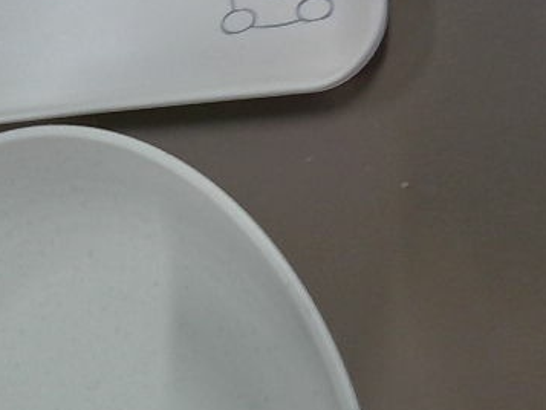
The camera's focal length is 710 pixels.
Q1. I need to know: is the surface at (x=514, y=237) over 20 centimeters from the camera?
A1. Yes

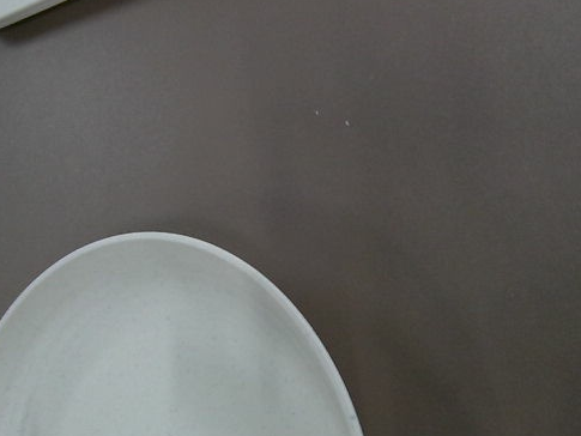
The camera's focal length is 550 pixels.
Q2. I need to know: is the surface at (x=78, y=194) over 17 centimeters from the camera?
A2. Yes

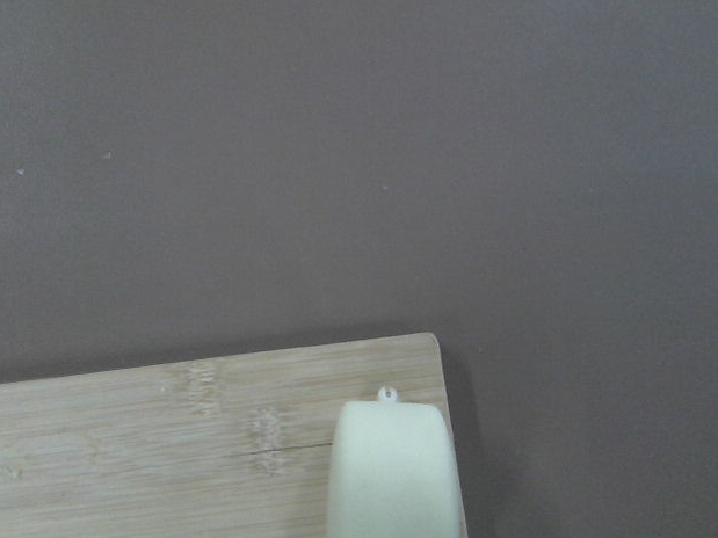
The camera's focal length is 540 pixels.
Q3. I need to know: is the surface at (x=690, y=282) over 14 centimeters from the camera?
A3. Yes

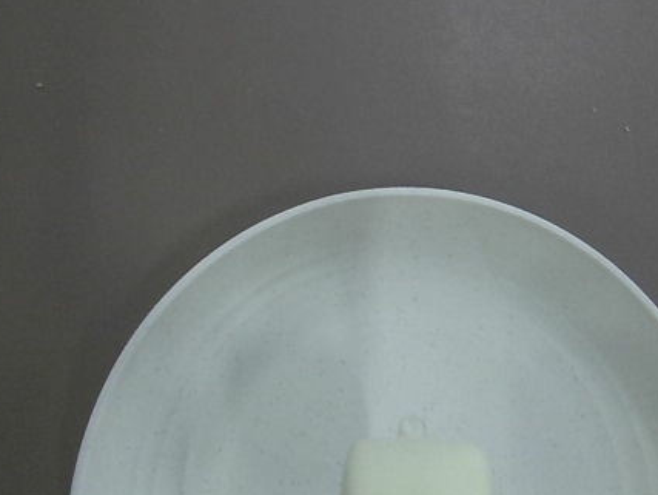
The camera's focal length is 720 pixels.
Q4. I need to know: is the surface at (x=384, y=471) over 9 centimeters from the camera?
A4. Yes

